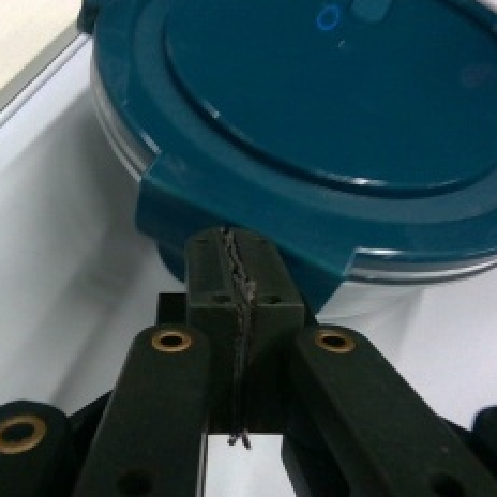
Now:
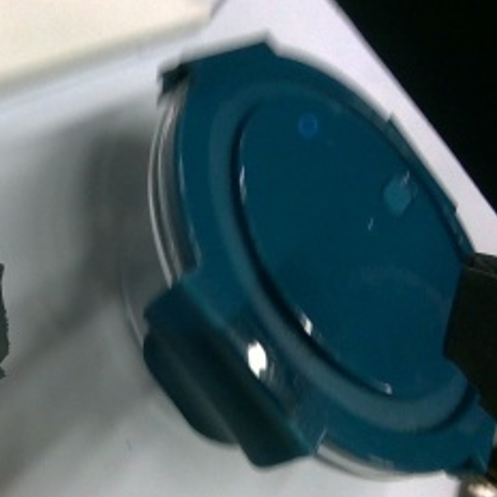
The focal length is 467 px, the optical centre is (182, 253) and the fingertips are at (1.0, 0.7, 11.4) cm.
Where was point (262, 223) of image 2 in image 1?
[217, 97]
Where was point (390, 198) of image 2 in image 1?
[360, 8]
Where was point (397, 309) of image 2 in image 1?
[427, 109]
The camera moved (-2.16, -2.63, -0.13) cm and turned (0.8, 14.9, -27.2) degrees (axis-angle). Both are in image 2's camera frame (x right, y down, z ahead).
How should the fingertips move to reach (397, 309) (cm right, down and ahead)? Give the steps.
In image 1: (427, 109)
Lens distortion: small
With the camera's turn undone = (427, 109) rotated by (-0.8, -14.9, 27.2) degrees = (323, 218)
Parallax in y = 218 − 309 = -91 px
Pixels from centre = 218 − 253 = -35 px
Depth = (focal length × move down − pixels from centre × move ahead) / parallax = (467 × (-2.63) − (-35) × (-0.13)) / (-91) = (-1228.21 − 4.55) / (-91) = -1232.76 / (-91) = 13.5 cm
Right of the camera = (x − centre x) × depth / focal length = (397 − 182) × 13.5 / 467 = 6.2 cm
Down from the camera = (y − centre y) × depth / focal length = (309 − 253) × 13.5 / 467 = 1.6 cm
Offset = (right, down, depth) − fingertips = (6.2, 1.6, 13.5) − (1.0, 0.7, 11.4) = (5.2, 0.9, 2.1) cm
Is that point where the fingertips would close? no
